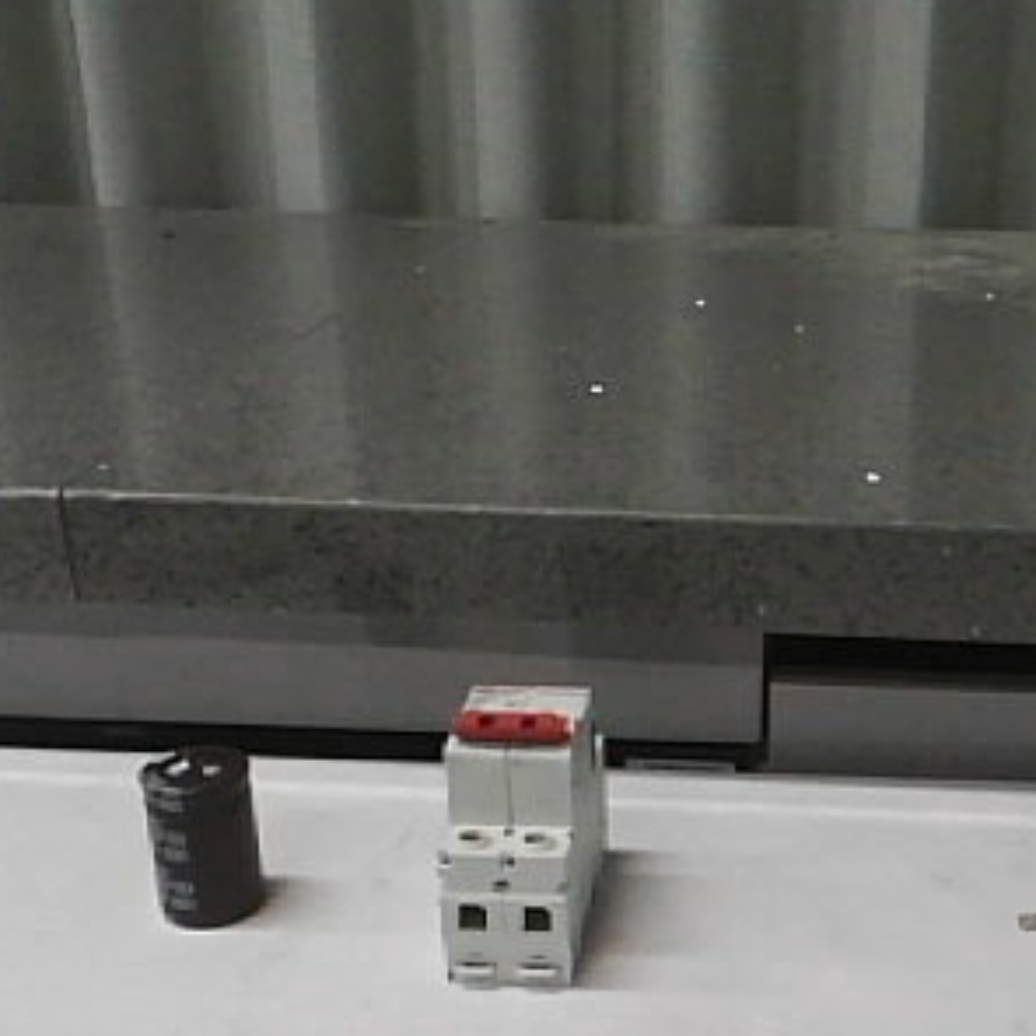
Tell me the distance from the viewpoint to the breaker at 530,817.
~47.1 cm
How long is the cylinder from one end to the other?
~5.3 cm
